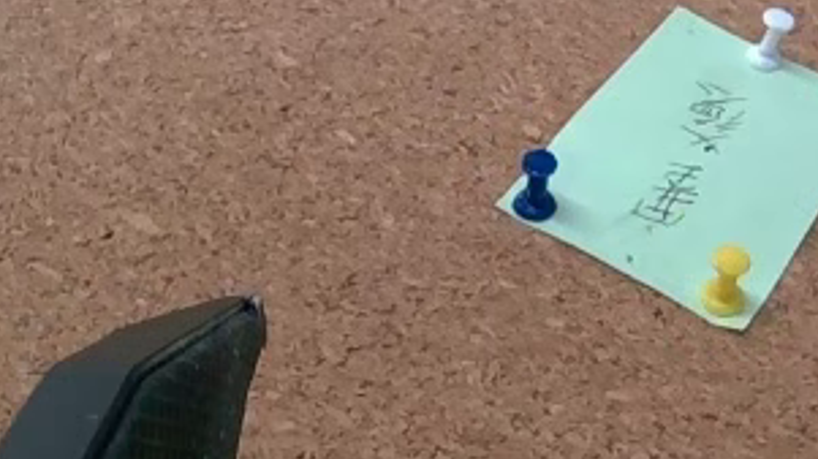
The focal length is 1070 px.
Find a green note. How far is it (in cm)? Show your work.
Position in the image: (699, 150)
Edge pixels: (587, 100), (813, 219)
Size in the image = sqrt((813 - 587)^2 + (219 - 100)^2) = 255 px
Real size ≈ 5.0 cm
Distance from the camera = focal length * real size / size in the image = 1070 * 5.0 / 255 = 21.0 cm
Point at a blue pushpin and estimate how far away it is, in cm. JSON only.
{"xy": [536, 202], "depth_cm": 19.4}
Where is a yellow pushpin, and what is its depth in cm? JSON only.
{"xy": [724, 297], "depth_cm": 18.2}
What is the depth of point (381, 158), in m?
0.200
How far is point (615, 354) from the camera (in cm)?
17.6
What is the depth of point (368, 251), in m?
0.185
